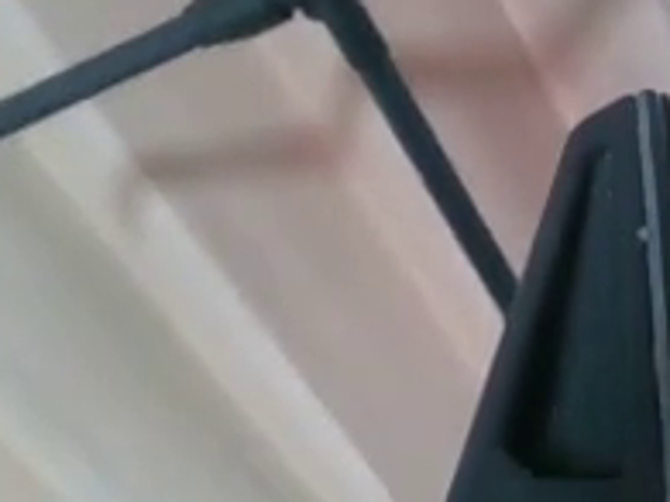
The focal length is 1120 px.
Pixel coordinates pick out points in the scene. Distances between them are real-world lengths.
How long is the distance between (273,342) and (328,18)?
0.382 meters

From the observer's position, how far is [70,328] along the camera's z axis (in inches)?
38.86

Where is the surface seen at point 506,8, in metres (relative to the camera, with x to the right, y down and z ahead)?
(0.122, -0.174, 0.798)

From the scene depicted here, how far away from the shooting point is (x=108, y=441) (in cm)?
104.5

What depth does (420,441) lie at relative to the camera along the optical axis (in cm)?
99.5

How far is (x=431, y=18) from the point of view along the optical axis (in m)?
0.786

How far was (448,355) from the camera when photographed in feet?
3.207

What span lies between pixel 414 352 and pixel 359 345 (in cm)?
5.1

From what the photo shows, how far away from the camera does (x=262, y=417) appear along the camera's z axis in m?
1.026

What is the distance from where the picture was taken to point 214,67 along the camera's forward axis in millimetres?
834

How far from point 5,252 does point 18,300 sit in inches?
1.68

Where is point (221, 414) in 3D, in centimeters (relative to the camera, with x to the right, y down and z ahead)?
(-9.1, 14.0, 104.4)

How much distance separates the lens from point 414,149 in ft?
2.056

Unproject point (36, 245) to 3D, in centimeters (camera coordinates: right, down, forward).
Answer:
(-22.1, -0.7, 95.3)

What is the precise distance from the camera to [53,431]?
1.037 m
